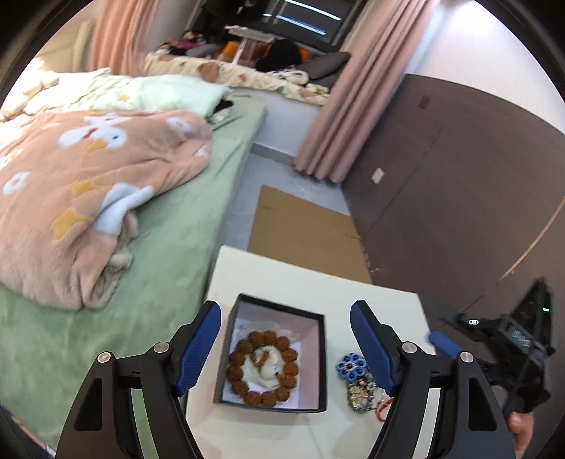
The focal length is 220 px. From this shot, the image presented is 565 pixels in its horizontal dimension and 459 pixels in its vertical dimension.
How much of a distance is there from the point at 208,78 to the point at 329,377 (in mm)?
1731

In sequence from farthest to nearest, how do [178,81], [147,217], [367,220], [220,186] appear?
[367,220] → [178,81] → [220,186] → [147,217]

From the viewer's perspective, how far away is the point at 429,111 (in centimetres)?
84.3

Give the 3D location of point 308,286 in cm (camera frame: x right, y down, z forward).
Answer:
(3.8, 6.5, 33.8)

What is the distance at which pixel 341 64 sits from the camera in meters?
1.240

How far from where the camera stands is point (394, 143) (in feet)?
3.766

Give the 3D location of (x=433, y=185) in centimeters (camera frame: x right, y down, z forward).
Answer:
(69.1, -27.9, 81.0)

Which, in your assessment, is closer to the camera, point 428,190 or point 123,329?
point 123,329

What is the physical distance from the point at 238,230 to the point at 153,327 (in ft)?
2.650

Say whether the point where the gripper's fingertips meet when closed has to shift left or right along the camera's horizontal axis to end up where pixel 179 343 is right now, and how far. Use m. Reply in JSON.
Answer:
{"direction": "left", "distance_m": 0.042}

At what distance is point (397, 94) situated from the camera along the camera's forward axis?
1147 millimetres

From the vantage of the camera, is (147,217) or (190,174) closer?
(147,217)

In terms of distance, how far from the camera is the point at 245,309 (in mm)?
235

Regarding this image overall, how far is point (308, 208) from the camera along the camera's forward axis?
1.349 meters

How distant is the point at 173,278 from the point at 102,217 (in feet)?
0.428

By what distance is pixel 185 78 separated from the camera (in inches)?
24.50

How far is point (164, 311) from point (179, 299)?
2.7cm

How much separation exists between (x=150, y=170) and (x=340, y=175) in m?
1.529

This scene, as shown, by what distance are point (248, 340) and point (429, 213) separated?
0.936 meters

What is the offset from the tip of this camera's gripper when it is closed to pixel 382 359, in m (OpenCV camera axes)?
(0.038, 0.010, -0.060)

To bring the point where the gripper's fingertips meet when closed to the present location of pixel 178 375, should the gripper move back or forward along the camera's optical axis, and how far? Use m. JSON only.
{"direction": "back", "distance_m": 0.070}

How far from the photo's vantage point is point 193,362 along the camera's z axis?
0.073m

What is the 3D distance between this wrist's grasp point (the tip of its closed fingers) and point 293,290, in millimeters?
194

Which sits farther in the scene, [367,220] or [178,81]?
[367,220]

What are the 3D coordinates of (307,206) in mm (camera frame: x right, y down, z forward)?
(144, -248, 1356)

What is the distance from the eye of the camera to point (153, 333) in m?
0.200

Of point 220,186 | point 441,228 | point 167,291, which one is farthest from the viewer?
point 441,228
